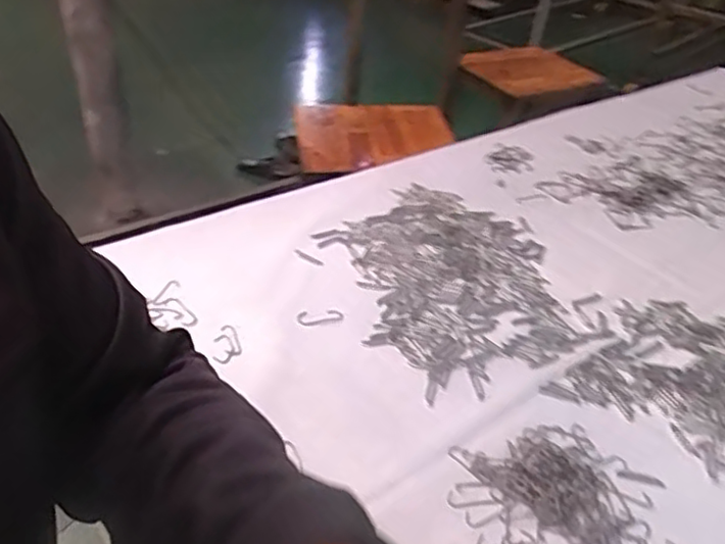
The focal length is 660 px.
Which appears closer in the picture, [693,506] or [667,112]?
[693,506]

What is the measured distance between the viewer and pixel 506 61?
1.85 meters

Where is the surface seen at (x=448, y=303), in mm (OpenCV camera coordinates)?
(81, 31, 635)

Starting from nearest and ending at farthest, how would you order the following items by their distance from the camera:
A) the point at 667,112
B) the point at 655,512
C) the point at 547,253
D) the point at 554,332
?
the point at 655,512, the point at 554,332, the point at 547,253, the point at 667,112

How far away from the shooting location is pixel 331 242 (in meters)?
0.70

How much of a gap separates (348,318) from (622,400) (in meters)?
0.24

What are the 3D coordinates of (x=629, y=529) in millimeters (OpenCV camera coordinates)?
(182, 177, 456)

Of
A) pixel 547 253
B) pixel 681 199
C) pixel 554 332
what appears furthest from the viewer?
pixel 681 199

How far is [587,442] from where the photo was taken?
1.680 feet

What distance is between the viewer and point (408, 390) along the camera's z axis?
0.54 metres

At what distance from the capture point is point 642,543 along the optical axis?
0.45 m

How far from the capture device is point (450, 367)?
1.861 feet

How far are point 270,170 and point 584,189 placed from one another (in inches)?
65.00

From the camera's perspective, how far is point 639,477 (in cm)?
49.4

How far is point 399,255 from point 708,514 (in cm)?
35.5

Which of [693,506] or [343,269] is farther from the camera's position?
[343,269]

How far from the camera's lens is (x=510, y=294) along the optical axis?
0.65 metres

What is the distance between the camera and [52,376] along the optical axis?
0.797ft

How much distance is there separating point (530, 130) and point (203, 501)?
2.790ft

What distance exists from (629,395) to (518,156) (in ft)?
1.40

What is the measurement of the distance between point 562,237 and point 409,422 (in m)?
0.33

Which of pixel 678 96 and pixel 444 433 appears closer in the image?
pixel 444 433

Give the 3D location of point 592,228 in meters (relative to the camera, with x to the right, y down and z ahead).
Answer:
(0.259, -0.048, 0.774)
